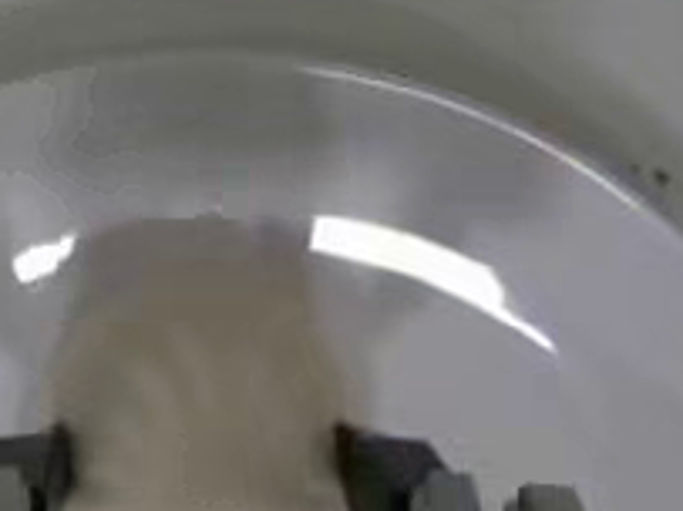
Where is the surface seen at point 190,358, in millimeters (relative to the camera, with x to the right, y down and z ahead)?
(-34, 22, 241)

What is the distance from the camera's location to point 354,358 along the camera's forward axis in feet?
0.856

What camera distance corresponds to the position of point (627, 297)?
0.268 metres

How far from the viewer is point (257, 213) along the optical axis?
24.7 cm

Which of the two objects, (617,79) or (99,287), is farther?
(617,79)

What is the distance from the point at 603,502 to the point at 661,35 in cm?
11.4

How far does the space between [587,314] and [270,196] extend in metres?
0.079

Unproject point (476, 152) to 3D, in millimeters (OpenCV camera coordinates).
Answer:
(28, -23, 251)

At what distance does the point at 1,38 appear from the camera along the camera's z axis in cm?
24.0

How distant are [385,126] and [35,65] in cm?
8.0

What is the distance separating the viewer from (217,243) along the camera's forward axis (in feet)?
0.809

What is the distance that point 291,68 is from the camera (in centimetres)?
23.7

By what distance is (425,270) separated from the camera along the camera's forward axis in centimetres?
26.0

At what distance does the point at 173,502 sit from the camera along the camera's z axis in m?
0.236

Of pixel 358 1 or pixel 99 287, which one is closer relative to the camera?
pixel 99 287

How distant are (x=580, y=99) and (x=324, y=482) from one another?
4.39 inches

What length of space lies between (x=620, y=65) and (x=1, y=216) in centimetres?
15.3

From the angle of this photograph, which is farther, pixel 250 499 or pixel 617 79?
pixel 617 79

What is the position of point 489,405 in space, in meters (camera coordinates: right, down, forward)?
(0.033, 0.035, 0.271)

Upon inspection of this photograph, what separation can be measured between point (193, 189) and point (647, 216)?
102mm

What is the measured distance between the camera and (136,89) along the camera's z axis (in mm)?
228
